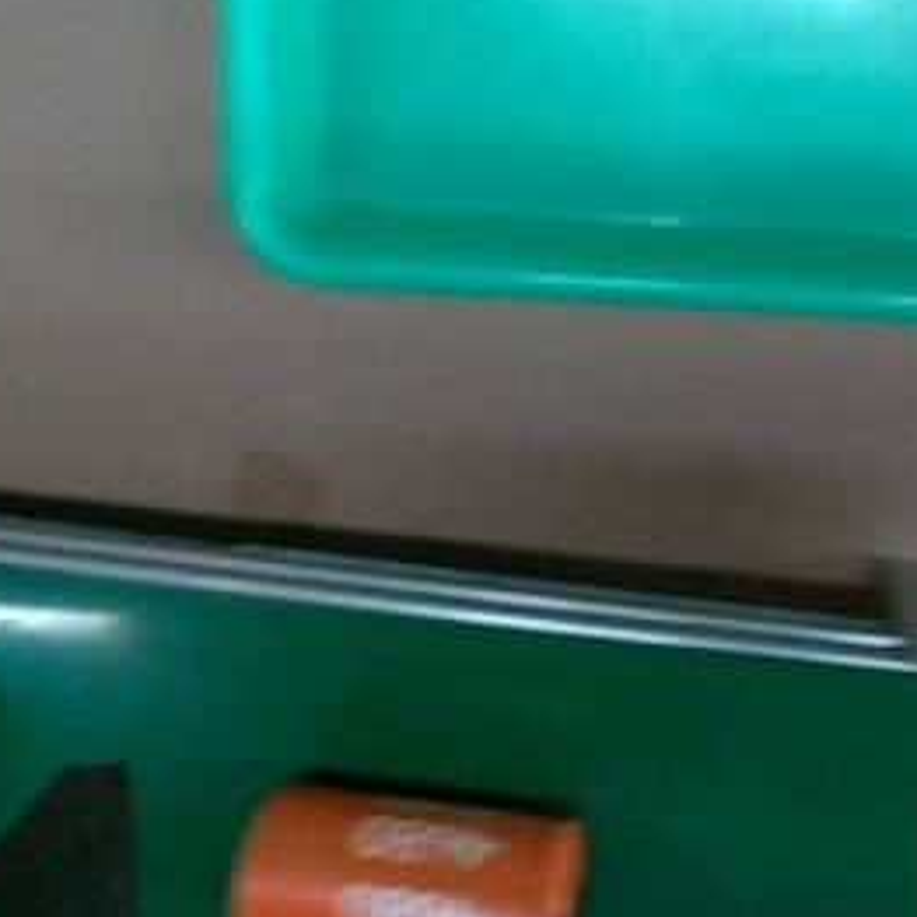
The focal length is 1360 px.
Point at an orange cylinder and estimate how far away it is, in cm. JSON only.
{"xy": [355, 887], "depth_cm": 34.4}
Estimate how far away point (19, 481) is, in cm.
44.0
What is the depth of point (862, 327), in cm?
39.4
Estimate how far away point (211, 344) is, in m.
0.421
